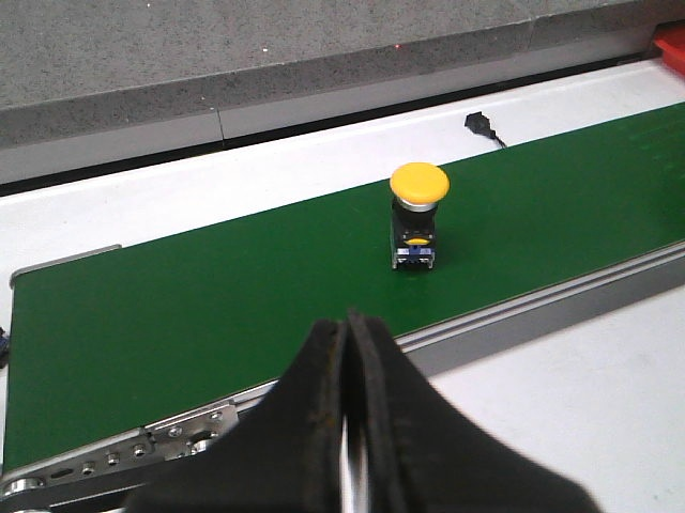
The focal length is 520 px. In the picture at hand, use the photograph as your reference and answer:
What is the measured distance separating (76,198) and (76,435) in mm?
304

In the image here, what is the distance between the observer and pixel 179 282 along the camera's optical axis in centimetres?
37.7

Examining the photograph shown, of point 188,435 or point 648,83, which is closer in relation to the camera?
point 188,435

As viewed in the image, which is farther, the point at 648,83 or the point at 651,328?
the point at 648,83

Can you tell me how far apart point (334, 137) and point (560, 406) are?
0.36 meters

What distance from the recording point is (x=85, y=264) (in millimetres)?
389

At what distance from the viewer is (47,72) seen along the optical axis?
52.2 cm

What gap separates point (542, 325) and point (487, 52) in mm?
346

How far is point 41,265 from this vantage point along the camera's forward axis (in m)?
0.39

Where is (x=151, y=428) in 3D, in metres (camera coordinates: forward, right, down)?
(0.304, -0.110, 0.112)

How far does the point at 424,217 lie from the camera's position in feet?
1.09

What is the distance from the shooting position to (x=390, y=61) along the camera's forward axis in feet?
1.88

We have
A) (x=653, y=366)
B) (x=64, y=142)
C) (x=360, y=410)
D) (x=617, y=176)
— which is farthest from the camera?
(x=64, y=142)

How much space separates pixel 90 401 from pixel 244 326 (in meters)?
0.10

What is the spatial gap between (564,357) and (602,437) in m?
0.06

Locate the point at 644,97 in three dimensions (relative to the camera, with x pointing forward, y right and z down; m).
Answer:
(0.656, 0.374, -0.168)

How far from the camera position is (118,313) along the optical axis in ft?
1.18

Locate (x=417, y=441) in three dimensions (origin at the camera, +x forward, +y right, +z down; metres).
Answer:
(0.069, 0.010, 0.027)

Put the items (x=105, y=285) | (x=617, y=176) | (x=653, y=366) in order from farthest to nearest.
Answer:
(x=617, y=176) > (x=653, y=366) > (x=105, y=285)

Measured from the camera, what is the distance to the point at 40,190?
544 millimetres

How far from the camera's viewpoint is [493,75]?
0.66m

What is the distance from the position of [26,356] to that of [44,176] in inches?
10.87
